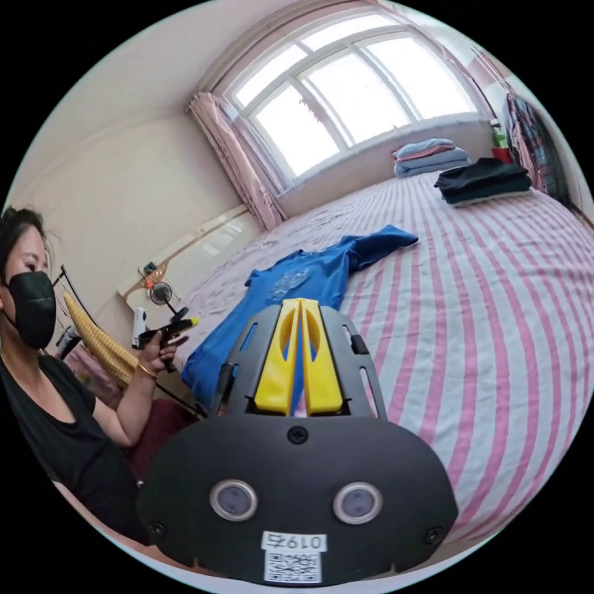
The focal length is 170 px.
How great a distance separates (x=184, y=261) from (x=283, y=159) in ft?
7.93

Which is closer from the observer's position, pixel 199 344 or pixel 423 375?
pixel 423 375

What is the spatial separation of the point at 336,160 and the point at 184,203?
251.3 centimetres

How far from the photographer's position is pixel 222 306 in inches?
39.98

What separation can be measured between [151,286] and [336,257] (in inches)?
93.84

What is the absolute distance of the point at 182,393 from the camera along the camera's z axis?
138.2cm

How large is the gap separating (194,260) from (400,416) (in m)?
2.75

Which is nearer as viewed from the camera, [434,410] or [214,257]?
[434,410]

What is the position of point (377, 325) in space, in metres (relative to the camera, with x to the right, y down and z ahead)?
(0.149, 0.044, 0.313)

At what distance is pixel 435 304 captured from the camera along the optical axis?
10.32 inches

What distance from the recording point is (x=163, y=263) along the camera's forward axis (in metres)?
1.92

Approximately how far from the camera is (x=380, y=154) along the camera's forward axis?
1.93m

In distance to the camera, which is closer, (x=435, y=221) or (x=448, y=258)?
(x=448, y=258)

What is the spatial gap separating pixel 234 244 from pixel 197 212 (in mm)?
833

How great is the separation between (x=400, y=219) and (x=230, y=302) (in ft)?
3.24

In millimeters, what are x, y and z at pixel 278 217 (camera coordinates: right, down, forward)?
(-392, -1557, 2987)

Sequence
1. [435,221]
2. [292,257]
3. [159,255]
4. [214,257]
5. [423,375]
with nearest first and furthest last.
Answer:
[423,375]
[435,221]
[292,257]
[159,255]
[214,257]

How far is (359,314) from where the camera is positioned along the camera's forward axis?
362mm

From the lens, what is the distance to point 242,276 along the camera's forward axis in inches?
52.85

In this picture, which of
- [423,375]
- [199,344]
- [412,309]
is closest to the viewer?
[423,375]

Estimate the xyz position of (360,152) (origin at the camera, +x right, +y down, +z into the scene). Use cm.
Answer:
(94.6, -231.2, 201.6)

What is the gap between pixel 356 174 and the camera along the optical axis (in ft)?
7.43

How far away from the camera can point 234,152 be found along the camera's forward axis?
219.3cm
